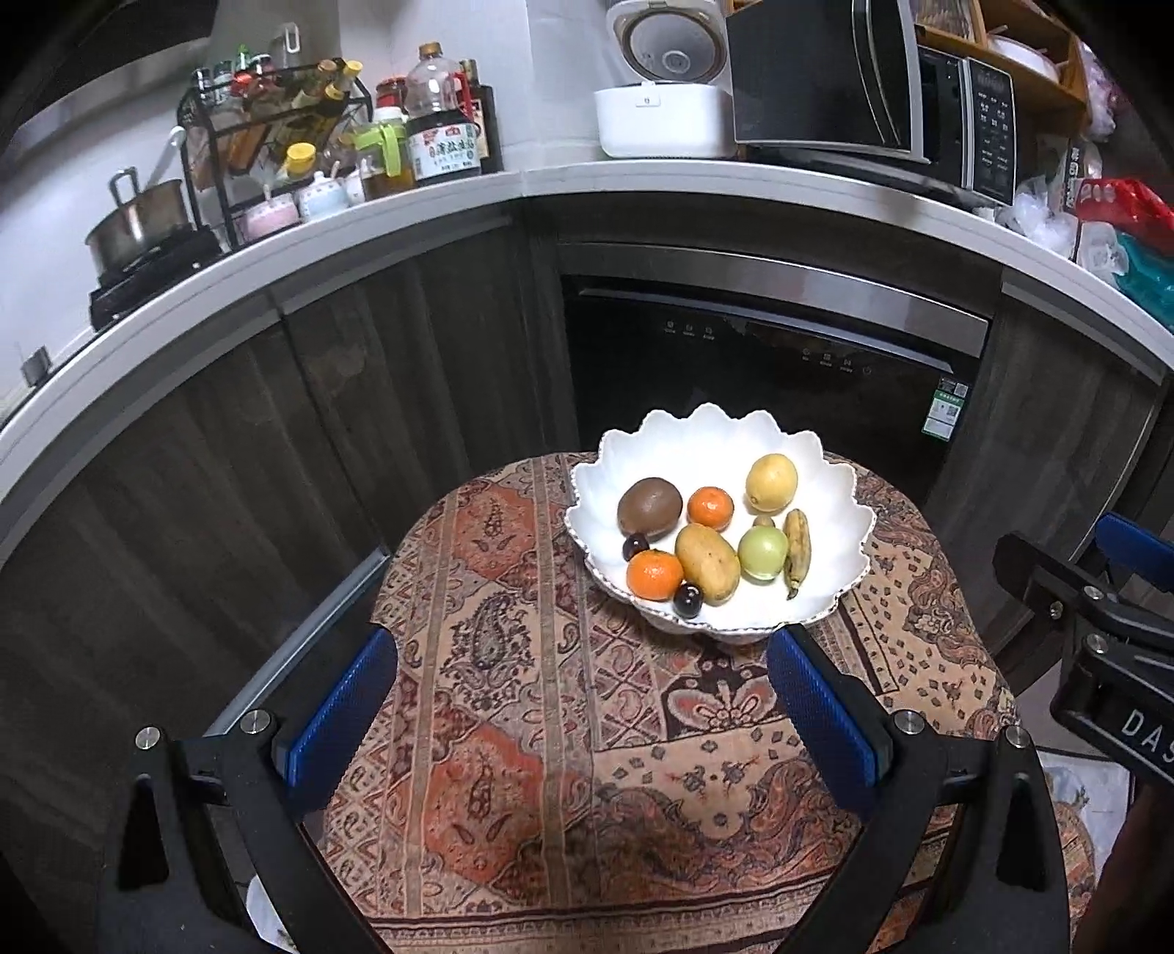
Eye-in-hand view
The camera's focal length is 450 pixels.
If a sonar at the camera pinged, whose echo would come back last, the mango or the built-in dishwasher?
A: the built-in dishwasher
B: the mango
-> A
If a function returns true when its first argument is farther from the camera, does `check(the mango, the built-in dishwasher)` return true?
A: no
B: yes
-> A
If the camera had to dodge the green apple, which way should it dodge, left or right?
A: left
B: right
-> A
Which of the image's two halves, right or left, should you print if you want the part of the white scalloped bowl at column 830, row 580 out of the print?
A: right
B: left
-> B
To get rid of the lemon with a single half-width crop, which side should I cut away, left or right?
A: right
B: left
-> A
